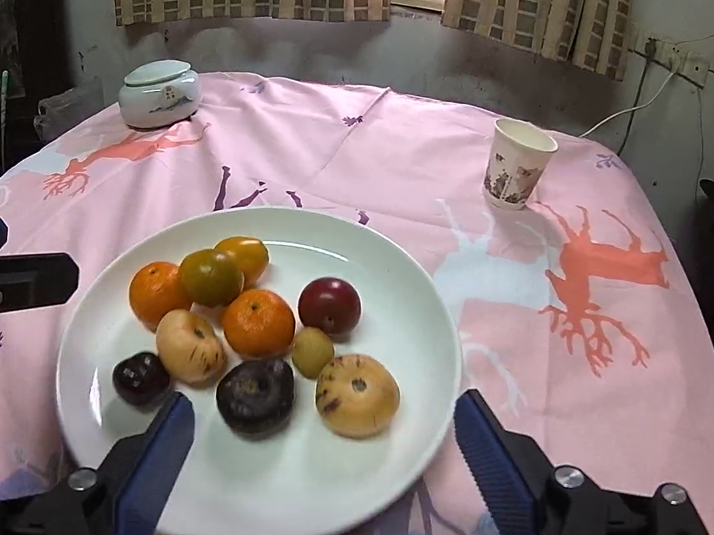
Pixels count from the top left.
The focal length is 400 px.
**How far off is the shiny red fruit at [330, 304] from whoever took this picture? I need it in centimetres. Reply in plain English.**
The shiny red fruit at [330, 304] lies at roughly 24.8 centimeters from the camera.

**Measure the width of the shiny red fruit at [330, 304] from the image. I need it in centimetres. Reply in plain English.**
A grasp on the shiny red fruit at [330, 304] requires a jaw opening of about 4.0 centimeters.

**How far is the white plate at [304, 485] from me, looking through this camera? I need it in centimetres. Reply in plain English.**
The photo places the white plate at [304, 485] at a depth of 19.9 centimeters.

